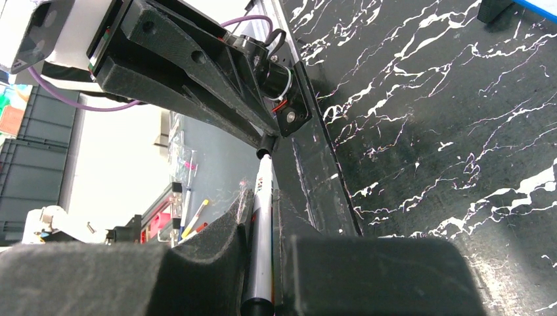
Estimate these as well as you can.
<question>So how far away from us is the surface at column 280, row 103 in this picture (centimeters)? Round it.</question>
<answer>52 cm, roughly.</answer>
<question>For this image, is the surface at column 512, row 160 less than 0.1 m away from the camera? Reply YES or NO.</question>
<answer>NO</answer>
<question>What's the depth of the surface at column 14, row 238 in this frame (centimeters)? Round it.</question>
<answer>It's 164 cm away.</answer>
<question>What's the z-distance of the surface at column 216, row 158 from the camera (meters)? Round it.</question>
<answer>The surface at column 216, row 158 sits about 0.69 m away.</answer>
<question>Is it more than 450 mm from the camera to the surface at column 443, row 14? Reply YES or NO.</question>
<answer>NO</answer>
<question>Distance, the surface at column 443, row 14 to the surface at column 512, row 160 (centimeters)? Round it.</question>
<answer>Approximately 19 cm.</answer>
